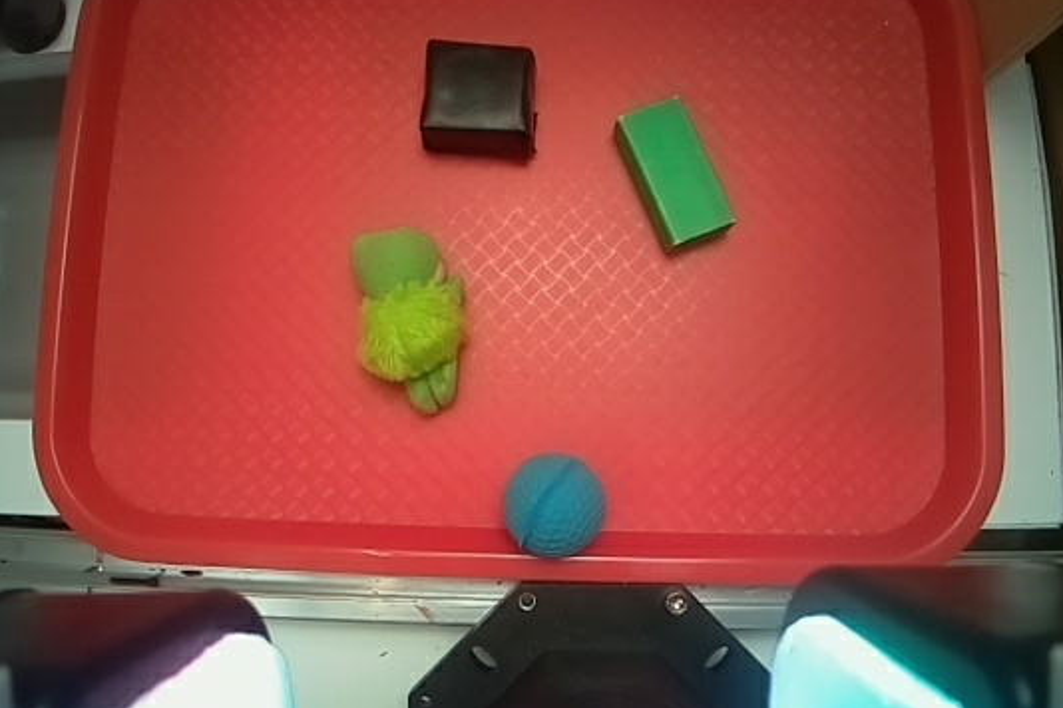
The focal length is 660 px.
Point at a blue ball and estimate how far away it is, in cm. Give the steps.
Position in the image: (552, 500)
Edges: (554, 454), (554, 555)
Size in pixels = 555 - 454 = 101 px
Real size: about 3.9 cm
Distance = focal length * real size / size in pixels = 660 * 3.9 / 101 = 25.5 cm
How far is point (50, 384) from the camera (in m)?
0.267
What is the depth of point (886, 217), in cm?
28.1
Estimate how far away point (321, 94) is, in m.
0.288
